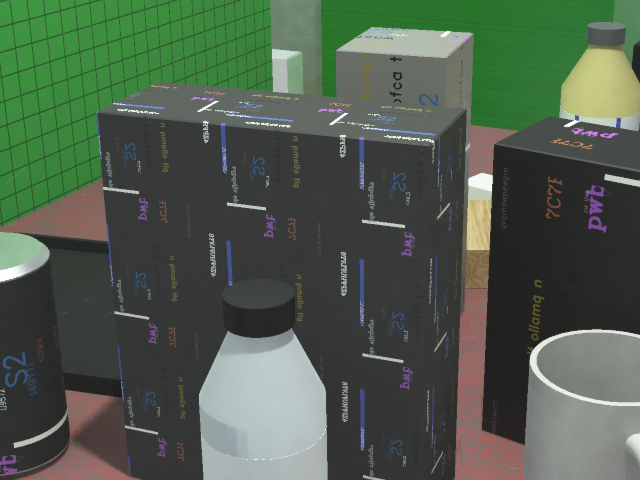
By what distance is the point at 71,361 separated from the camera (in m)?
0.75

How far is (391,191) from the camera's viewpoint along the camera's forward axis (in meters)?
0.51

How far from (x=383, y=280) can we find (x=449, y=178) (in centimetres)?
5.7

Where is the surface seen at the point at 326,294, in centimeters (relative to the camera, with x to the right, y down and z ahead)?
(0.3, 2.6, 54.2)

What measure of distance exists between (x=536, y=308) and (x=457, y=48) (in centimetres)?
18.0

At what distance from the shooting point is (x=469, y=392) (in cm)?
71.1

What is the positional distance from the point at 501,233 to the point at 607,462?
152 mm

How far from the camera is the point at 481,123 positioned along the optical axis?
2868 mm

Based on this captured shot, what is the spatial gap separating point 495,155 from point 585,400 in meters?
0.15

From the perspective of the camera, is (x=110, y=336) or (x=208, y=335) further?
(x=110, y=336)

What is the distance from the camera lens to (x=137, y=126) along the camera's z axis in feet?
1.80

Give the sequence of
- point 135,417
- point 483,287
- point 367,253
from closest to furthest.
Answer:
point 367,253 → point 135,417 → point 483,287

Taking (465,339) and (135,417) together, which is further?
(465,339)

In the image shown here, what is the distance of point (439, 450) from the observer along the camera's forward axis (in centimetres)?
58.3

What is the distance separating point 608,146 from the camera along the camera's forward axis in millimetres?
595

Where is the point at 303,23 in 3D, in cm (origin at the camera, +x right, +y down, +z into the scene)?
(-5.7, -74.3, 395.5)

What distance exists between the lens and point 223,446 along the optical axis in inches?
18.88
